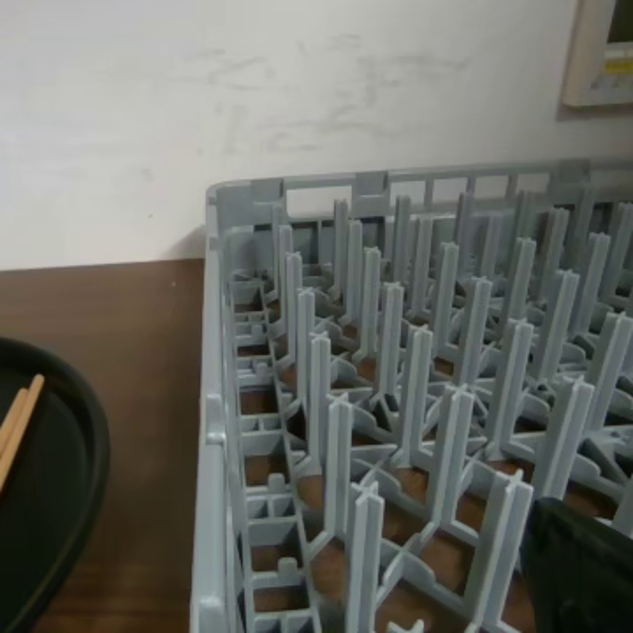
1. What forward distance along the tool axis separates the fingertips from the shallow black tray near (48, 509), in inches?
6.8 inches
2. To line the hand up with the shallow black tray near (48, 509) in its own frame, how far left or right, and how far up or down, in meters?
0.113 meters left and 0.160 meters down
